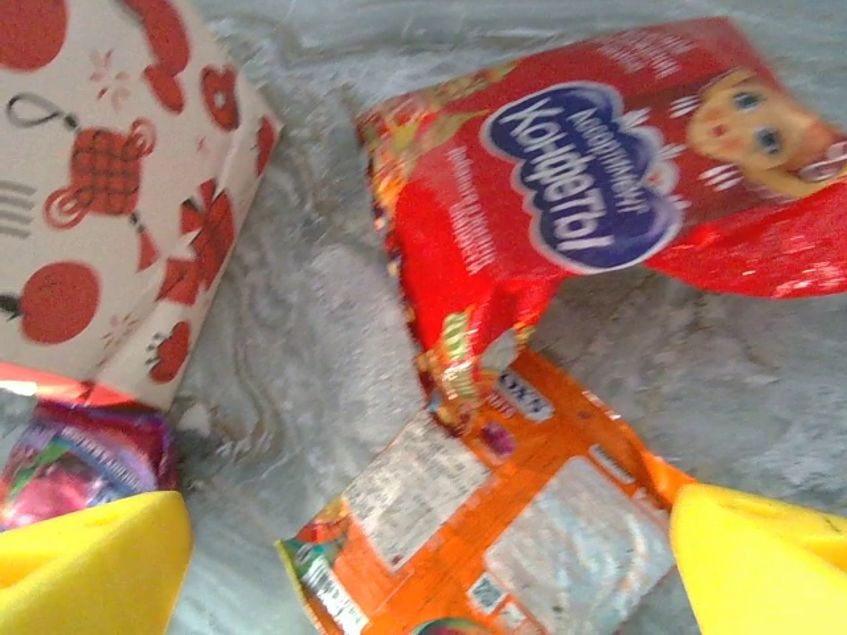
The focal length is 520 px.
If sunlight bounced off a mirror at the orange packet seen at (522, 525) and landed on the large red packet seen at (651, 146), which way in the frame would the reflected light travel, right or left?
right
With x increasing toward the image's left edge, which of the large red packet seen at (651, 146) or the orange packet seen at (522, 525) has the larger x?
the orange packet
